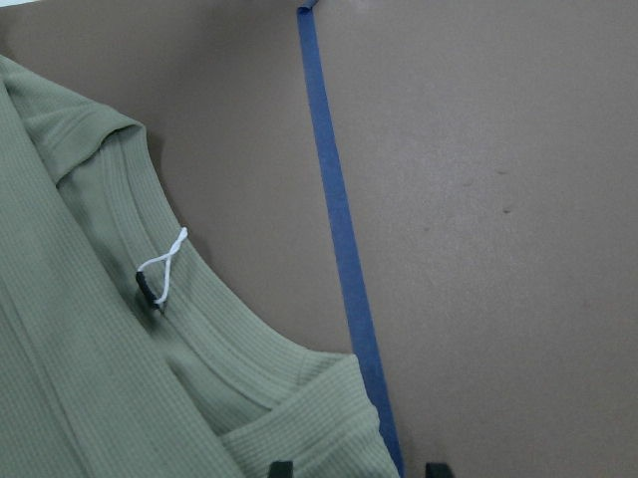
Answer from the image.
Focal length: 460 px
The photo places the neckband at [200, 330] at a depth of 18.9 centimeters.
Seen from the camera, the point at [84, 380] lies at a depth of 17.6 centimeters.
From the lens, the point at [557, 295] is about 18.6 centimeters away.
